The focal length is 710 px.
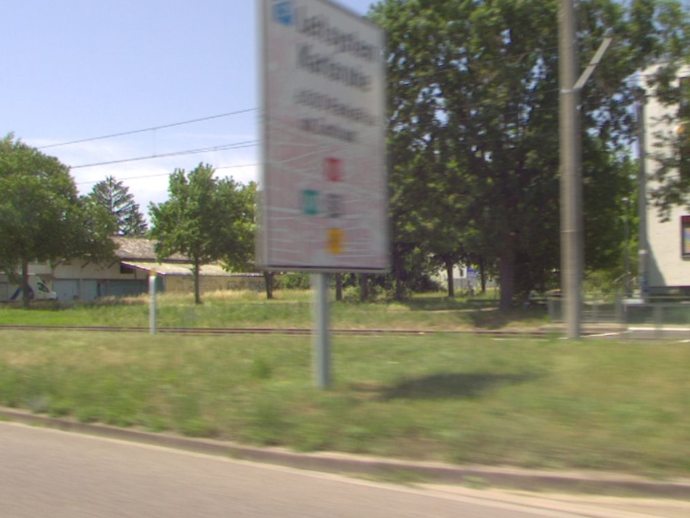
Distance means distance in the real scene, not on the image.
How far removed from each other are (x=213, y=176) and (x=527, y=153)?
32303 millimetres

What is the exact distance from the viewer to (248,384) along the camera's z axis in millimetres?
9067

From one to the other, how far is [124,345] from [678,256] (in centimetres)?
2775

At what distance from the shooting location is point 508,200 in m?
27.1

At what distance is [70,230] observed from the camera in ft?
171

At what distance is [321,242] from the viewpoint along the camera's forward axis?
872cm

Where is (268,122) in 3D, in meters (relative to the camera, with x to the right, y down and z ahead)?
(-0.83, -1.45, 8.08)

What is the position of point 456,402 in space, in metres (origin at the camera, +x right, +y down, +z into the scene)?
(1.18, 1.45, 7.36)

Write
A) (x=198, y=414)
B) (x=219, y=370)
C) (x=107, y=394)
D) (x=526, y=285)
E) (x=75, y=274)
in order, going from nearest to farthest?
(x=198, y=414)
(x=107, y=394)
(x=219, y=370)
(x=526, y=285)
(x=75, y=274)

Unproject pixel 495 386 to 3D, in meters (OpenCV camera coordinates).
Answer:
(1.76, 1.42, 8.13)

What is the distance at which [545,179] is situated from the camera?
85.4 feet

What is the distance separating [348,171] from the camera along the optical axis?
921cm

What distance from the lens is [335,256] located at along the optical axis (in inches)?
350

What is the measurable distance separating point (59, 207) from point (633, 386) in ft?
152

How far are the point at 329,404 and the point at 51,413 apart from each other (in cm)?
356

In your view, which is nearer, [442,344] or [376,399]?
[376,399]

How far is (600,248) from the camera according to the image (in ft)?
101

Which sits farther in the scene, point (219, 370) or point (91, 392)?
point (219, 370)

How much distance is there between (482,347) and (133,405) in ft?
21.2

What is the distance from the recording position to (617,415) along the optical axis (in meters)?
6.56

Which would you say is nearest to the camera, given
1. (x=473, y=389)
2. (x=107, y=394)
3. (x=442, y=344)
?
(x=473, y=389)

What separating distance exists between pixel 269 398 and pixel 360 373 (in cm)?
265

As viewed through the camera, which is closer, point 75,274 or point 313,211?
point 313,211
